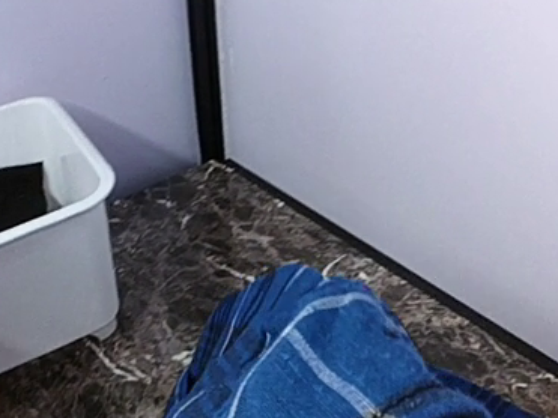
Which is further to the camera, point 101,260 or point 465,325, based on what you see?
point 465,325

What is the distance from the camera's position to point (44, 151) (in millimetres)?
571

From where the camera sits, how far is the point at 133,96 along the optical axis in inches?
27.06

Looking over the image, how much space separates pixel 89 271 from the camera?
0.412 metres

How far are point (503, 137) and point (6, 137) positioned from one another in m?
0.531

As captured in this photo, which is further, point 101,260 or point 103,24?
point 103,24

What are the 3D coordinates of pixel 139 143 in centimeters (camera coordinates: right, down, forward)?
(-20.4, -9.5, 72.8)

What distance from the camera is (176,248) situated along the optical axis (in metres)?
0.589

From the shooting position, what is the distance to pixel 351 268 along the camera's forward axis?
0.559m

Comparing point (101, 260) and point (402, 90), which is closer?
point (101, 260)

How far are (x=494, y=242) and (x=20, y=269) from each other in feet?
1.395

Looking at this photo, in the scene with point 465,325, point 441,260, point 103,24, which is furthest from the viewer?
point 103,24

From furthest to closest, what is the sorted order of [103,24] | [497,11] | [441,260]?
[103,24] > [441,260] > [497,11]

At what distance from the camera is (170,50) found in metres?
0.692

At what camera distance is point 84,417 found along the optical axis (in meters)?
0.400

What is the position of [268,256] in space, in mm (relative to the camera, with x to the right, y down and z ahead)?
(-12, 53, 578)

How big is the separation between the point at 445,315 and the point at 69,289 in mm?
358

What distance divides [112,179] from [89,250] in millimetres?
61

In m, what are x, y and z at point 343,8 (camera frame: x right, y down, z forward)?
(0.067, -0.208, 0.505)

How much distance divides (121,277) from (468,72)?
0.414m

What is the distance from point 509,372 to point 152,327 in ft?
1.134

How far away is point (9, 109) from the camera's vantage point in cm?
53.2

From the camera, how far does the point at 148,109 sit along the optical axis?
0.711 metres
